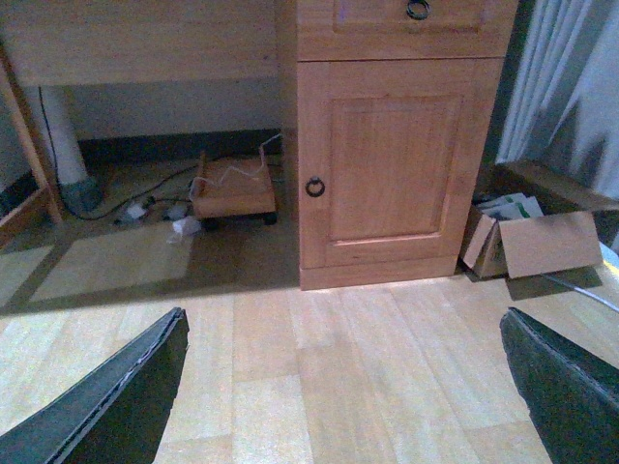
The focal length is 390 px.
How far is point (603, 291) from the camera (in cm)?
94.0
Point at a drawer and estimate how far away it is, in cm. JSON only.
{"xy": [338, 29], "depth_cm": 67.2}
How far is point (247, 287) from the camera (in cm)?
98.0
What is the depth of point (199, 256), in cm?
110.5
